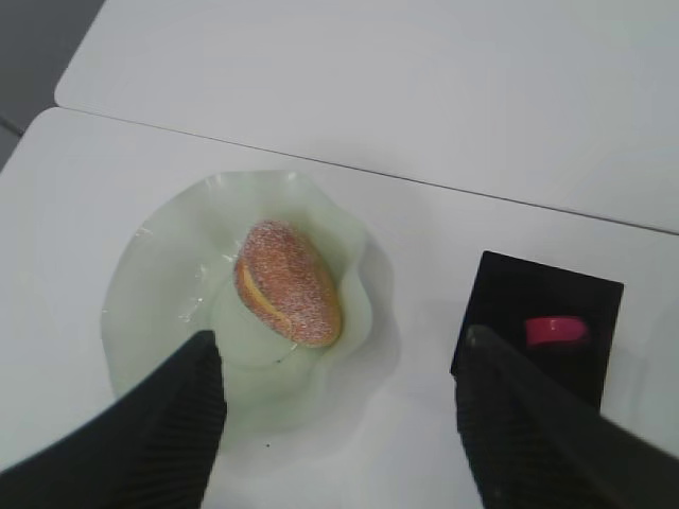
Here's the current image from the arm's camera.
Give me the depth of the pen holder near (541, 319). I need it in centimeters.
The depth is 27.3 centimeters.
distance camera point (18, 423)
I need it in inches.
Looks like 18.2 inches.
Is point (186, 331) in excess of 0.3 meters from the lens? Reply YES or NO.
YES.
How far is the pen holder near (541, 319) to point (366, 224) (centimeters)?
The distance is about 19.7 centimeters.
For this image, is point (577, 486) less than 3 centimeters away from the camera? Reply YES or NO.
NO.
